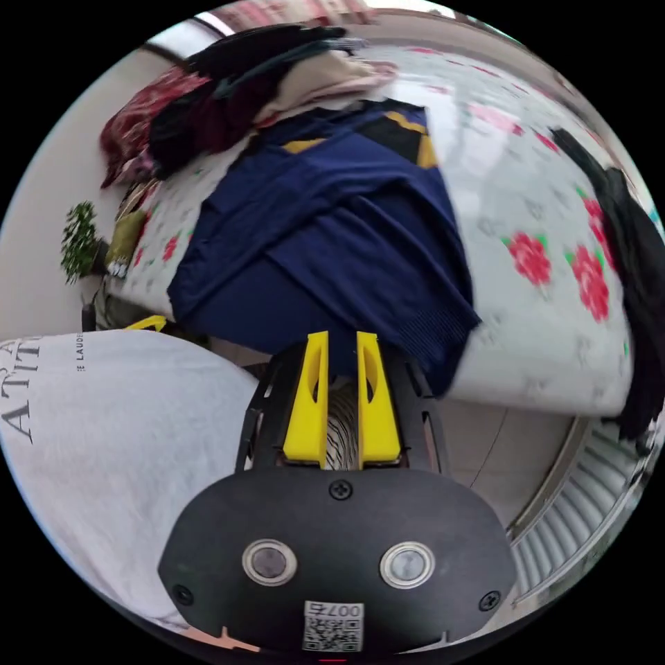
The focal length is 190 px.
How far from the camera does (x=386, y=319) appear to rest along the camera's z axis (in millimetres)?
239

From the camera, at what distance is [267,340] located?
294 mm

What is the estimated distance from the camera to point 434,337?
22.1 centimetres

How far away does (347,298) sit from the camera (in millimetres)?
252

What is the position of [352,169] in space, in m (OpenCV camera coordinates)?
(0.030, -0.288, 0.258)

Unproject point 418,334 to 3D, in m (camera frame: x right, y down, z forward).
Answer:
(0.103, -0.004, 0.228)

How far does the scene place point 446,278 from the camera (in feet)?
0.70

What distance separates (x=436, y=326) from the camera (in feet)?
0.72

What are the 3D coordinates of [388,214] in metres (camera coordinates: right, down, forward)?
(0.079, -0.179, 0.243)

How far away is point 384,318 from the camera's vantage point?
24.0 centimetres

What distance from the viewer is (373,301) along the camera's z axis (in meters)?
0.24

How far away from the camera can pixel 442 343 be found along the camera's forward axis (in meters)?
0.22

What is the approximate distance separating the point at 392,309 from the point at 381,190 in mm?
197
